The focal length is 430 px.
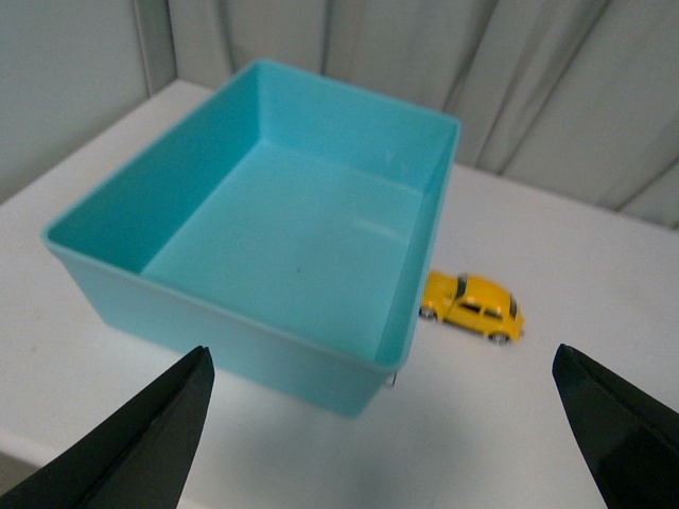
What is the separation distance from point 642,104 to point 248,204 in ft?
1.435

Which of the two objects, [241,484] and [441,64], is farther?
[441,64]

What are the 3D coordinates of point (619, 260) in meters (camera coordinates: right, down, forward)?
(0.339, 0.000, 0.508)

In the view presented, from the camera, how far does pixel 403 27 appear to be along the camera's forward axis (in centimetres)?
46.3

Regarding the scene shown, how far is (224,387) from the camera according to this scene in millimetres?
319

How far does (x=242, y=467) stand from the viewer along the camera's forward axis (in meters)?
0.285

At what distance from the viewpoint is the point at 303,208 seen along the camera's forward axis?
468 mm

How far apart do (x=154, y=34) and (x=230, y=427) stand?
1.610 feet

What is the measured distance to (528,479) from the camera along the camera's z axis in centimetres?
31.3

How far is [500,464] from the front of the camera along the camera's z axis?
0.317 metres

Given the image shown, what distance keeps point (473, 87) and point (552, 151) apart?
0.133 meters

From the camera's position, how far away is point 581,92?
0.459 meters

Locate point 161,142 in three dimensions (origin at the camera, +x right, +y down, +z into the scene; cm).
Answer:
(-14.6, -9.7, 34.6)

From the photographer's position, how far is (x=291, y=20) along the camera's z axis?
0.491 m

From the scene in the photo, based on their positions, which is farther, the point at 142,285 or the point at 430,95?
the point at 430,95

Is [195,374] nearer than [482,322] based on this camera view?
Yes

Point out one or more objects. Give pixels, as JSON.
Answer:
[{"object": "teal box", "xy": [265, 349]}]

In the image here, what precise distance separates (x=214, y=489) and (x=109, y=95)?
1.499ft
